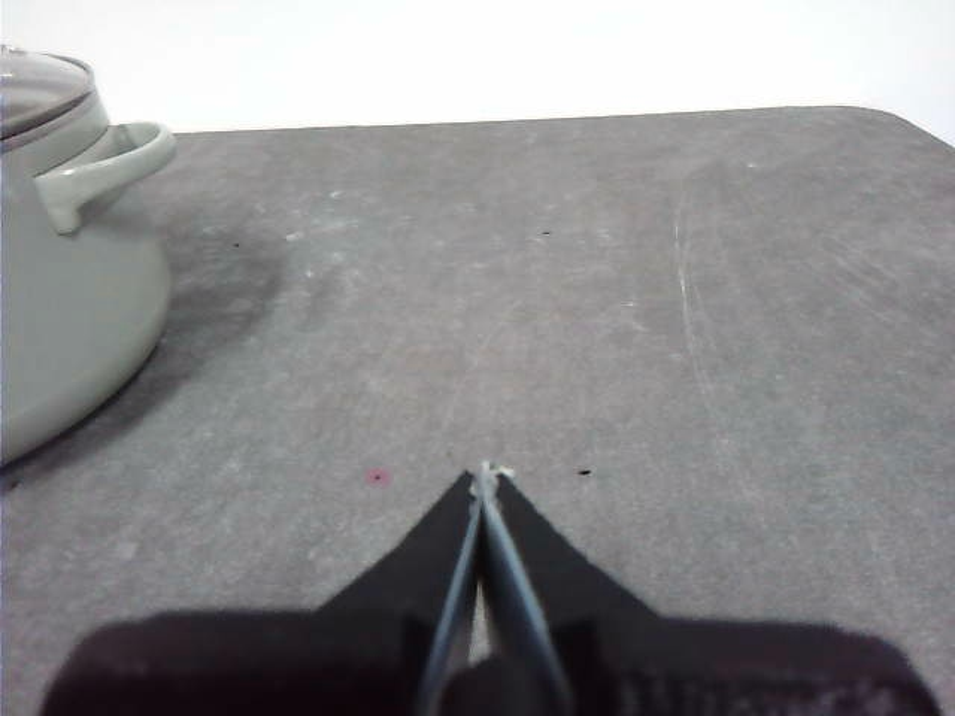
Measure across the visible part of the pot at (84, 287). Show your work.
Actual size ≈ 15.6 cm
Opposite edges: (87, 67), (87, 413)
Apparent size = 413 − 67 = 346 px
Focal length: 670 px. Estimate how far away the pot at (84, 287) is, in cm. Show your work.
Distance = focal length × actual size ÷ apparent size = 670 × 15.6 ÷ 346 = 30.2 cm
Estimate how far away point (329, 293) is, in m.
0.427
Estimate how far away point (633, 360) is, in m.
0.355
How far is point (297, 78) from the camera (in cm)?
68.6
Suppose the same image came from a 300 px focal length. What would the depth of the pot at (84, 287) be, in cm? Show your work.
Distance = focal length × actual size ÷ apparent size = 300 × 15.6 ÷ 346 = 13.5 cm
